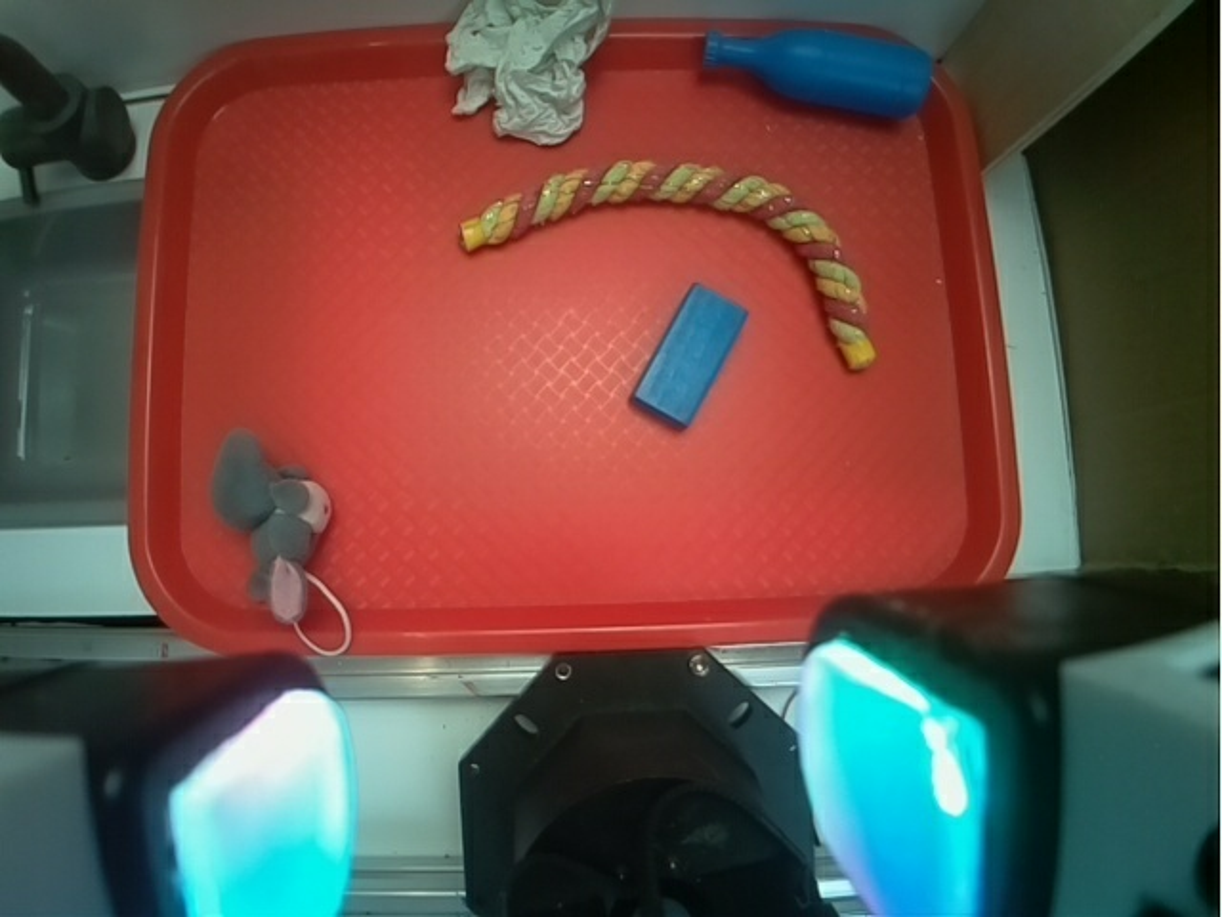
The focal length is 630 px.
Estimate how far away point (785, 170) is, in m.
0.305
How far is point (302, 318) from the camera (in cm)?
29.4
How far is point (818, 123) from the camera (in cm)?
30.7
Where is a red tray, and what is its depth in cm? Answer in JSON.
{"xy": [520, 514], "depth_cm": 28.9}
